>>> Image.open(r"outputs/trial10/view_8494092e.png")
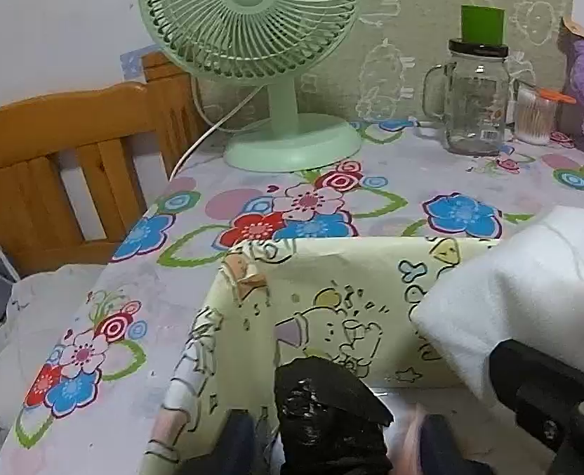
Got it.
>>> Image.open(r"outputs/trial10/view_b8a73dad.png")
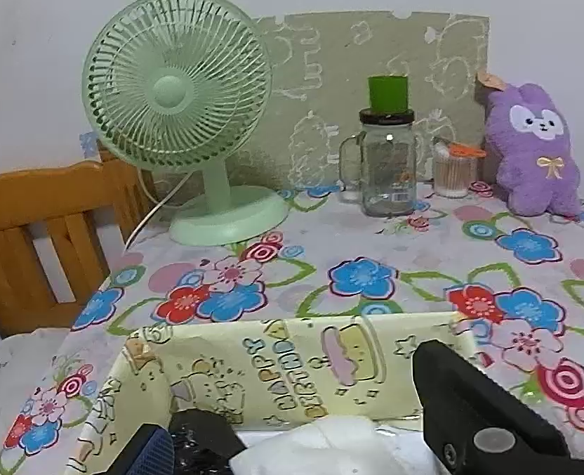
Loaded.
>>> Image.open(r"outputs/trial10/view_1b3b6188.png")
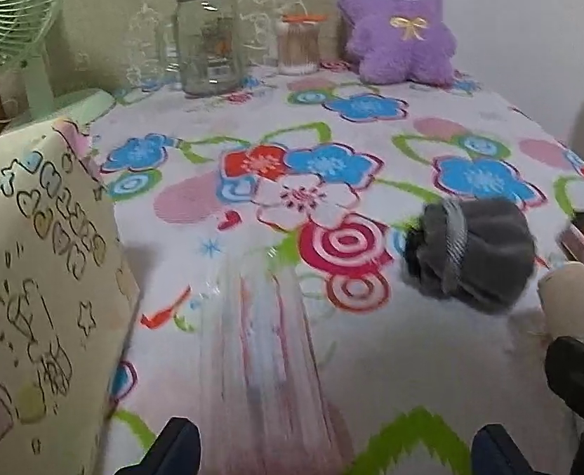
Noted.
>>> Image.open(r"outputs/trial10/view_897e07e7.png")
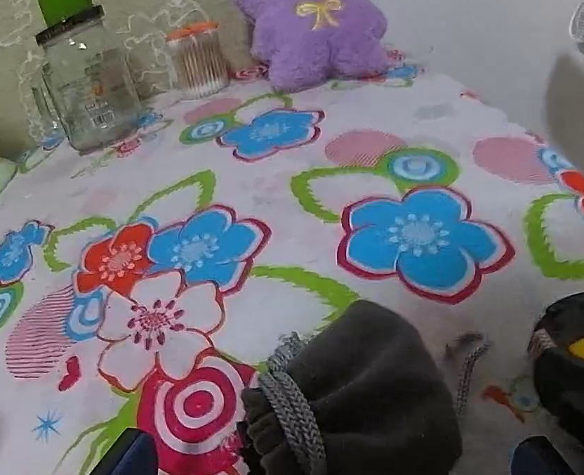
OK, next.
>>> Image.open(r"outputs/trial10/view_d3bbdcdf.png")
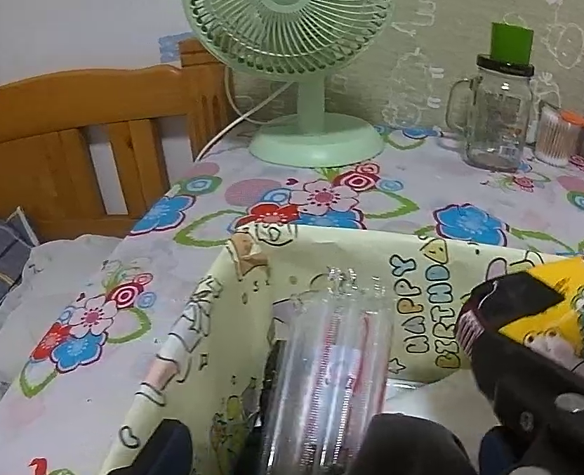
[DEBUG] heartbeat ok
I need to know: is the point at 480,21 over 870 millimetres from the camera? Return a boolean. False
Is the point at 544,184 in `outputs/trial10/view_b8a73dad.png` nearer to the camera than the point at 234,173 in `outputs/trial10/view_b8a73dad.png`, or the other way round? The point at 544,184 in `outputs/trial10/view_b8a73dad.png`.
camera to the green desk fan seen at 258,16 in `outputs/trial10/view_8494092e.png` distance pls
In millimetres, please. Roughly 362 millimetres.
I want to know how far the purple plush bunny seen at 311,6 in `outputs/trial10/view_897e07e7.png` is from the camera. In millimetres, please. Roughly 374 millimetres.
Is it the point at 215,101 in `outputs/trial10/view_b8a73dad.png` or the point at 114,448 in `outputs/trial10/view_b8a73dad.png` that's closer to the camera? The point at 114,448 in `outputs/trial10/view_b8a73dad.png`.
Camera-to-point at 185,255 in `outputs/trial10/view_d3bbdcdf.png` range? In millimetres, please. Roughly 362 millimetres.
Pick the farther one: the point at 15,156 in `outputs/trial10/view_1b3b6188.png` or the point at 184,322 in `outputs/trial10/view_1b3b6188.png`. The point at 184,322 in `outputs/trial10/view_1b3b6188.png`.
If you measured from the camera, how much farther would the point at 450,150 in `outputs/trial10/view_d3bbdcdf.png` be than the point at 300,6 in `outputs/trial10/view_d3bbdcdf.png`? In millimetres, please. Roughly 185 millimetres.
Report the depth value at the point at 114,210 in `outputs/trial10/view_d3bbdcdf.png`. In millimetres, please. Roughly 818 millimetres.
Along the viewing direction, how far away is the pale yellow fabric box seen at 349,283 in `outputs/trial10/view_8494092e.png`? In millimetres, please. Roughly 179 millimetres.
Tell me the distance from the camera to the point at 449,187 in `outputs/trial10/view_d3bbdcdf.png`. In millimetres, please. Roughly 455 millimetres.
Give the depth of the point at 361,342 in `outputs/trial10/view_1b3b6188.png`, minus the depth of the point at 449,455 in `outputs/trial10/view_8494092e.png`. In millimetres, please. 94 millimetres.
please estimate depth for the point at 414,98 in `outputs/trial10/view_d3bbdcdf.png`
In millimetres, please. Roughly 613 millimetres.
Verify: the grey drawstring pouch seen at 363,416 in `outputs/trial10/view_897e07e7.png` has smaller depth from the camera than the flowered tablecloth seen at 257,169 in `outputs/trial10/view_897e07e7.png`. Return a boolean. True
